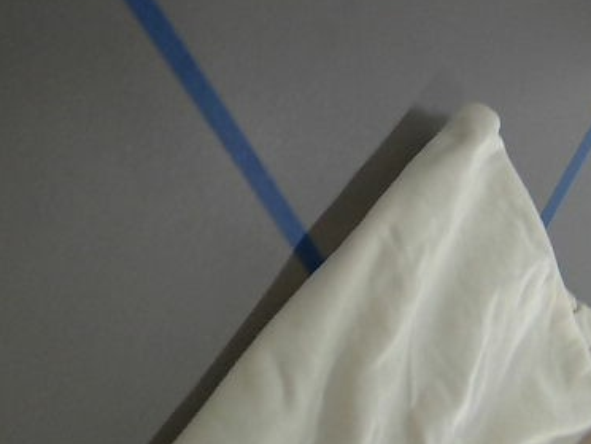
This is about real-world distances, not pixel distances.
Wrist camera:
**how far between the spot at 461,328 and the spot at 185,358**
0.154 metres

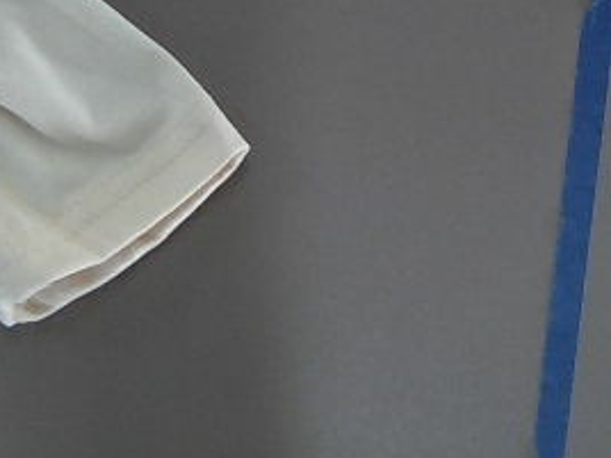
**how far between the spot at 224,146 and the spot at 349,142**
0.037 metres

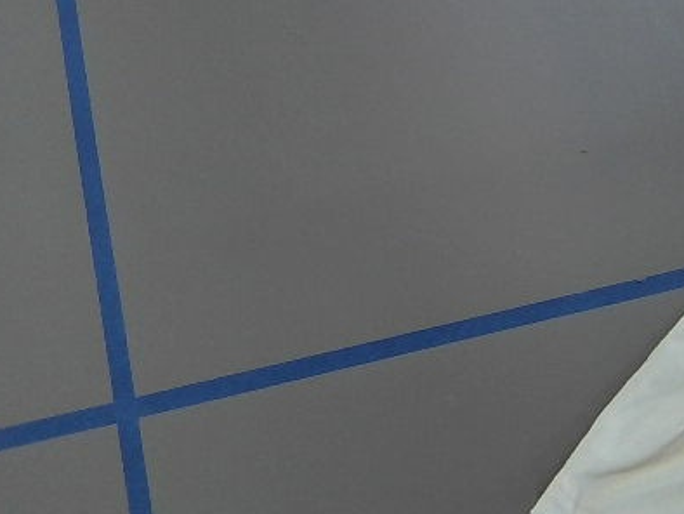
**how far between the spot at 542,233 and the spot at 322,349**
0.130 metres

